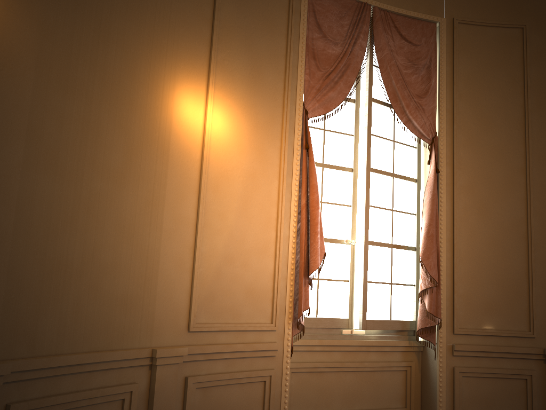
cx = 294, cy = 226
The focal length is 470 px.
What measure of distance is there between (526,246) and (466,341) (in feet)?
3.18

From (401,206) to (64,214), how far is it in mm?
2794

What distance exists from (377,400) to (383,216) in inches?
59.8

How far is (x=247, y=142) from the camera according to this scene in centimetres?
329

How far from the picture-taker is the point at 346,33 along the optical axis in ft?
12.9

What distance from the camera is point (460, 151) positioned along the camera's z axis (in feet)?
13.6

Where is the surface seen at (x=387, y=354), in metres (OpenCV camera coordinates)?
(0.78, 1.07, 3.97)

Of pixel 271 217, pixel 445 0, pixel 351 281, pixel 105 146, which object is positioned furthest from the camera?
pixel 445 0

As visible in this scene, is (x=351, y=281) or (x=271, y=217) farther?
(x=351, y=281)

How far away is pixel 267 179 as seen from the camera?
3373 millimetres

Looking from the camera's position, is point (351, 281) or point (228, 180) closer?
point (228, 180)

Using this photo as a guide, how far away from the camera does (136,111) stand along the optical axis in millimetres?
2637

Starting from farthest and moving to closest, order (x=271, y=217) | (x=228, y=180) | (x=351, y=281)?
(x=351, y=281) → (x=271, y=217) → (x=228, y=180)

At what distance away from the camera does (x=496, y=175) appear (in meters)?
4.14

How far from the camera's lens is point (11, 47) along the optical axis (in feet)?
6.61

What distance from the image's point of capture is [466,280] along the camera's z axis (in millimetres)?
3981

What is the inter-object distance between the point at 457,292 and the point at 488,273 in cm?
33

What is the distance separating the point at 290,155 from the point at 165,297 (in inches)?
56.1

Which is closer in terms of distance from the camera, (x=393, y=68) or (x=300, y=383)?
(x=300, y=383)

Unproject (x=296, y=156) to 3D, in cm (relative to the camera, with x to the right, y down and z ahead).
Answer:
(1, -53, 355)

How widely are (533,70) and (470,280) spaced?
200cm

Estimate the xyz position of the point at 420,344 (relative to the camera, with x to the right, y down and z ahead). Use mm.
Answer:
(1078, 1004, 4057)

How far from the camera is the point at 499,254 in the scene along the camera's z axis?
13.2 ft
